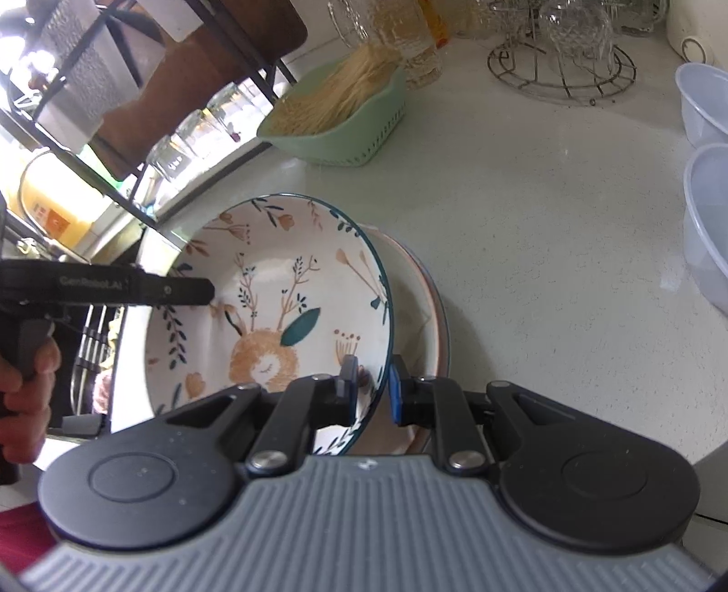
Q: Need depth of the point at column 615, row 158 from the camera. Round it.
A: 20 cm.
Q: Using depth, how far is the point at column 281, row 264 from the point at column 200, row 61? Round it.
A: 33 cm.
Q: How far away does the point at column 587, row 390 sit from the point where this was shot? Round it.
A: 15 cm.
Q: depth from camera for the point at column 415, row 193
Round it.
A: 26 cm.
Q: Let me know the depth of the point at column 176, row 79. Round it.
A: 33 cm.
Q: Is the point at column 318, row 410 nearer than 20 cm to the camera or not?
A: Yes.
